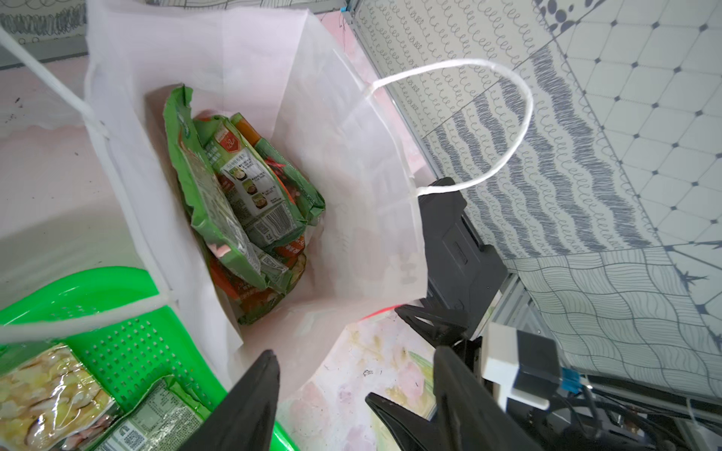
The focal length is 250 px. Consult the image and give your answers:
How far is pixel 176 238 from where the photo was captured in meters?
0.131

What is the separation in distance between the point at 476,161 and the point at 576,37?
24.2 centimetres

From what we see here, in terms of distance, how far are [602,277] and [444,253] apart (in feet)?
1.084

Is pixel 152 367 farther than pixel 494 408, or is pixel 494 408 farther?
pixel 152 367

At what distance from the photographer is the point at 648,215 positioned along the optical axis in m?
0.398

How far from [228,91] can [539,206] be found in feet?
1.867

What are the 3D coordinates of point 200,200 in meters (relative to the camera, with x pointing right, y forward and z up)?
(-0.103, 0.167, 0.012)

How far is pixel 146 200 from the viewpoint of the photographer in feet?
0.392

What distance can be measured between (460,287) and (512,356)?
28.1 cm

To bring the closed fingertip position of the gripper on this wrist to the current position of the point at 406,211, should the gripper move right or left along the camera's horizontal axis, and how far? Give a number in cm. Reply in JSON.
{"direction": "right", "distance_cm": 3.7}

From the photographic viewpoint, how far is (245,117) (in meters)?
0.250

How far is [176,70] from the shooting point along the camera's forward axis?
17.2 centimetres

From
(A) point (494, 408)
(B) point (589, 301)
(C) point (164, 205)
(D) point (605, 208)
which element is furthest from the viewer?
(B) point (589, 301)

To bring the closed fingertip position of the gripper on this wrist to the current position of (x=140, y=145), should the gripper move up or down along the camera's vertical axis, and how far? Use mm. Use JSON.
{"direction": "up", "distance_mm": 88}

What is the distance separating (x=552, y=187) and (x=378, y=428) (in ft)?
1.646

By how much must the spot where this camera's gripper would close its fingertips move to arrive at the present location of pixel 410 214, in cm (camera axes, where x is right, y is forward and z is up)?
(3.9, 8.9, 5.5)

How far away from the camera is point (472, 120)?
0.530 meters

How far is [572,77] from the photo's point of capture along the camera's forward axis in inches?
15.20

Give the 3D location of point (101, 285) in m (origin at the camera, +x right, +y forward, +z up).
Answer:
(-0.220, 0.218, -0.053)

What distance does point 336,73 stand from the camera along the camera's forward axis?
194 mm

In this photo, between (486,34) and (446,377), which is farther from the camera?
(486,34)

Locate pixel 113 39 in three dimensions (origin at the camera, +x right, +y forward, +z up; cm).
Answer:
(-12.7, 13.1, 8.8)

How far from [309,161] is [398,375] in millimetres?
362

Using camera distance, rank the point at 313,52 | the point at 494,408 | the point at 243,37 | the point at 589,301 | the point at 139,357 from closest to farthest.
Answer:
the point at 494,408 < the point at 243,37 < the point at 313,52 < the point at 139,357 < the point at 589,301

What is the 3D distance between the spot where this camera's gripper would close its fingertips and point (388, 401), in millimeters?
168

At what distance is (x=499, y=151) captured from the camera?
1.706 feet

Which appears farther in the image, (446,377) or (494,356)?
(494,356)
